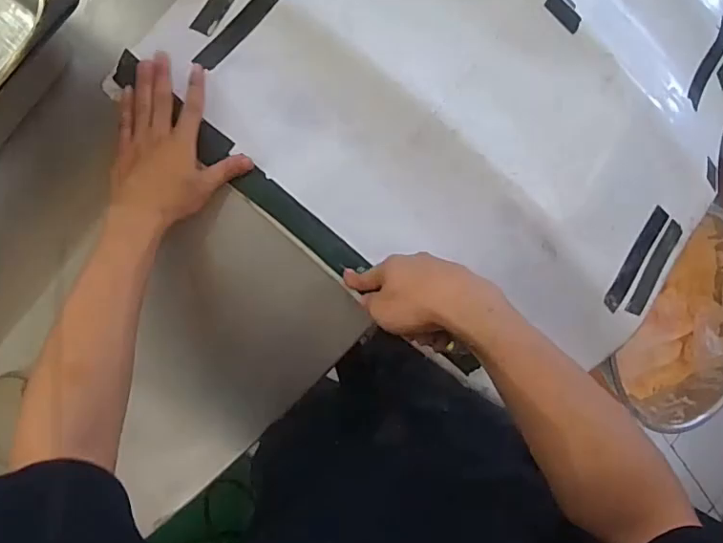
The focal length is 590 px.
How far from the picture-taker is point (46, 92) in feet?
1.594

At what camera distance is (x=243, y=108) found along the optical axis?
1.799 ft

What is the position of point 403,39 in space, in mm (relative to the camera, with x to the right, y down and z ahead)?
(47, -220, 541)

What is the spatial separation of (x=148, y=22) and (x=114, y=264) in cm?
27.6

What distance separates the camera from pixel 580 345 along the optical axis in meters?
0.603

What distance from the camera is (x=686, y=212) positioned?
60.3cm

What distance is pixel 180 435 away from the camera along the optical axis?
0.570m

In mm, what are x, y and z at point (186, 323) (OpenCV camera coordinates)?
(-170, 53, 561)

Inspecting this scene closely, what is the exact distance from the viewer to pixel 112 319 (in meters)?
0.388

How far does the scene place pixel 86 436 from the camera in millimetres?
330

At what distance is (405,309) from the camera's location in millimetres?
455

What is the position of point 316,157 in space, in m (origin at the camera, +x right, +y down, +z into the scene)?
(-0.042, -0.108, 0.554)

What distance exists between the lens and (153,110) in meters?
0.497
